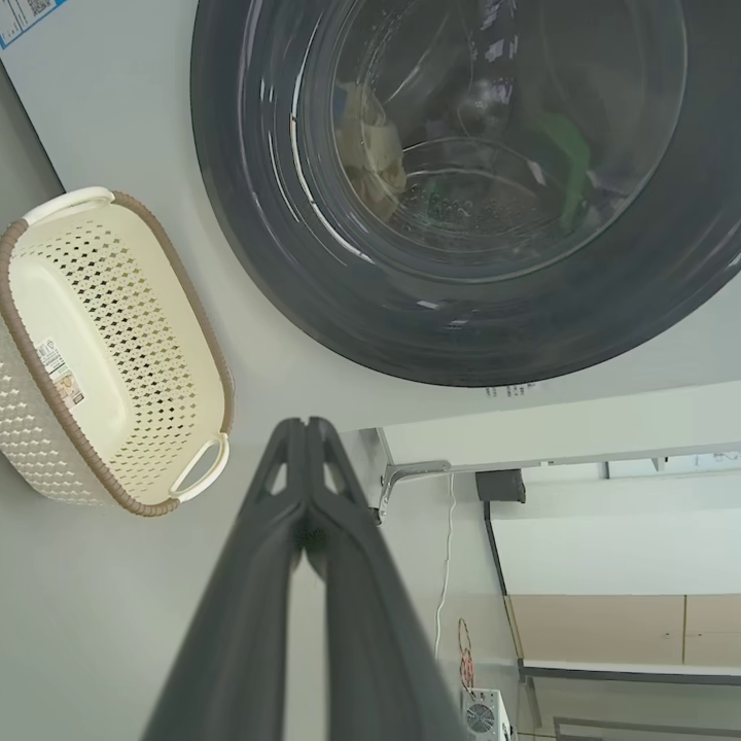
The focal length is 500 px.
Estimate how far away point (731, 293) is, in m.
0.39
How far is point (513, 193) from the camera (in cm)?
43.6
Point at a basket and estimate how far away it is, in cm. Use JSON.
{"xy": [71, 330], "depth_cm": 55.4}
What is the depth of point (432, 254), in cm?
47.2
